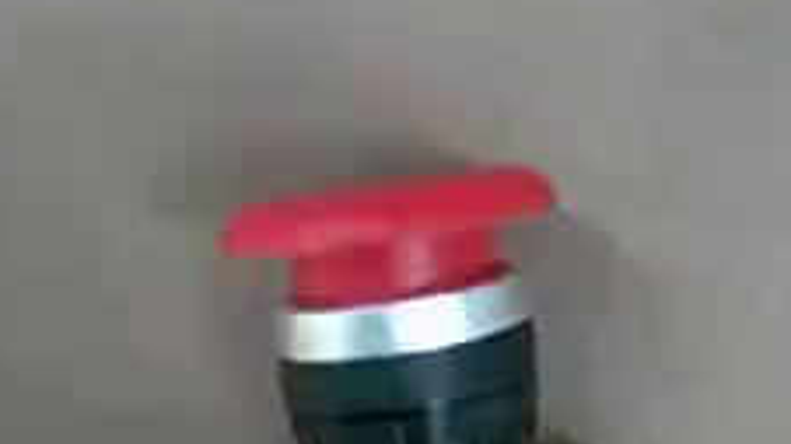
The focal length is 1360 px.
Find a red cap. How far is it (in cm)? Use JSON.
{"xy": [362, 246], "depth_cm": 14.7}
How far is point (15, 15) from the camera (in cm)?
17.2
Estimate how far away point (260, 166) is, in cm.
17.1
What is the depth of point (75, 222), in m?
0.170
